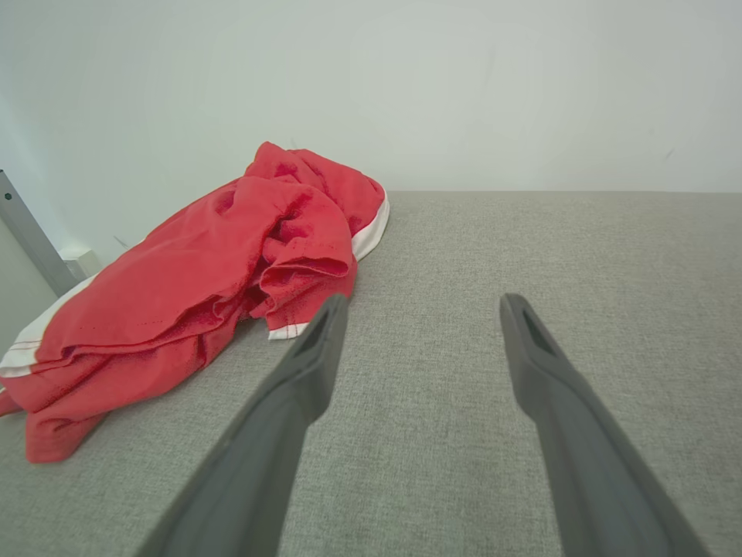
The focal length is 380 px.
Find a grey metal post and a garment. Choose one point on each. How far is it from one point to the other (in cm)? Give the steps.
Grey metal post: at (10, 208), depth ≈ 68.5 cm
Garment: at (195, 302), depth ≈ 22.6 cm
Gap in the image plane ≈ 68.3 cm
Depth gap = 68.5 - 22.6 = 45.9 cm
Distance = √(gap in the image plane² + depth gap²) = √(68.3² + 45.9²) = 82.3 cm
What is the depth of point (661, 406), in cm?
19.1
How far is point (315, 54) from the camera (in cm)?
54.7
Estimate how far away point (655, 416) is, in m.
0.187
